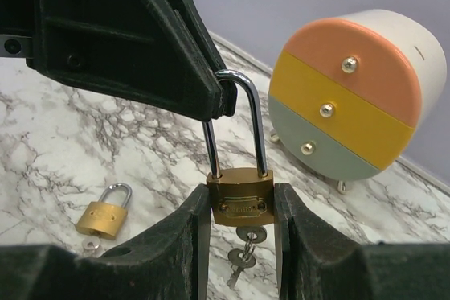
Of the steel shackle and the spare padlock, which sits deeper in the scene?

spare padlock

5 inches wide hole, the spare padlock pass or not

Yep.

